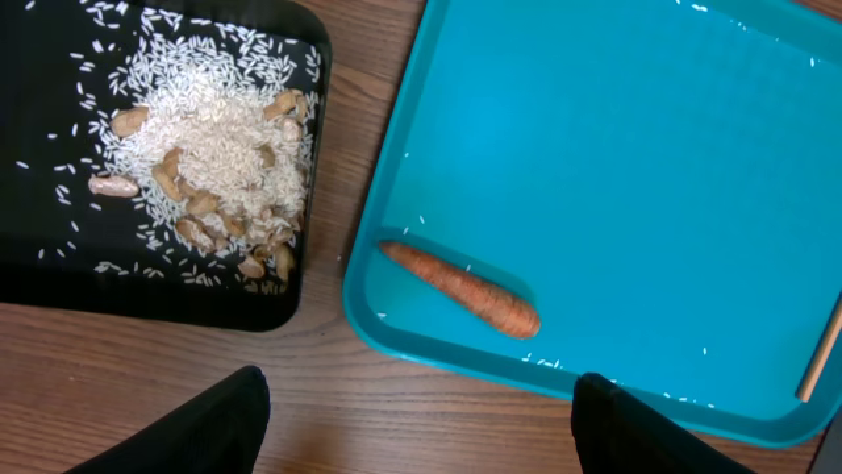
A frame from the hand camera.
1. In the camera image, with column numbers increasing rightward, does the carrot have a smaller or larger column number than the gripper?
Larger.
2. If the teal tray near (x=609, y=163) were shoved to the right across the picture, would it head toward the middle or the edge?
The edge.
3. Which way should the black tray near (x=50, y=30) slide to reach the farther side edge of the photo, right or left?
Right.
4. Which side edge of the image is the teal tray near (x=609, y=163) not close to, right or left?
Left.
